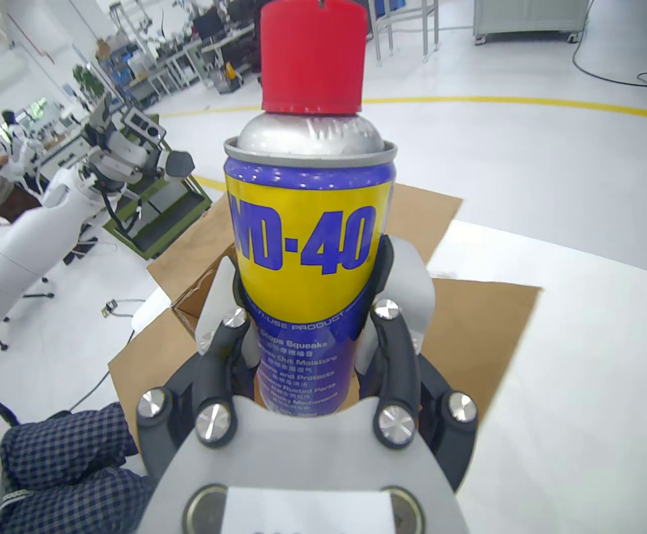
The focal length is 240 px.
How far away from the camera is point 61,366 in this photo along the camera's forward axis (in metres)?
1.45

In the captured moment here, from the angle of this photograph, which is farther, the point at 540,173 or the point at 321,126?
the point at 540,173

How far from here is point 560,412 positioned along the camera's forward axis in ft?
0.92

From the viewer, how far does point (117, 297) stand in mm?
1705

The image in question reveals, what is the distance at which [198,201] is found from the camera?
1.83 meters

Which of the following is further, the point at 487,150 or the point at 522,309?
the point at 487,150

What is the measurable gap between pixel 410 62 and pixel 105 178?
141.15 inches

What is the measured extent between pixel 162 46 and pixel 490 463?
6.64 metres

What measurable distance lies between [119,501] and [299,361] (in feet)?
2.79

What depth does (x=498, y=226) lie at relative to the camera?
116.5cm

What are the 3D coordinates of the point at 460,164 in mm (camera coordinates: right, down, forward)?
(952, -621, 1510)

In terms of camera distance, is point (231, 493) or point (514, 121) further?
point (514, 121)

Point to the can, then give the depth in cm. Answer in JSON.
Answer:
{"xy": [308, 244], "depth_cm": 7.6}

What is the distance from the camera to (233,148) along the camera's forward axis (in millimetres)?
73

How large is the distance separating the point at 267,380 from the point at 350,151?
107 mm

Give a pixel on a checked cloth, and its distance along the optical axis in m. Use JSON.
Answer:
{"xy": [60, 455], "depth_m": 0.556}

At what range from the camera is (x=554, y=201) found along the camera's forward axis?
113.1cm

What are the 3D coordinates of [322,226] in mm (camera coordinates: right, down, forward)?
(2, -10, 73)

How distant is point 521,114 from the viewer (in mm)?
1582
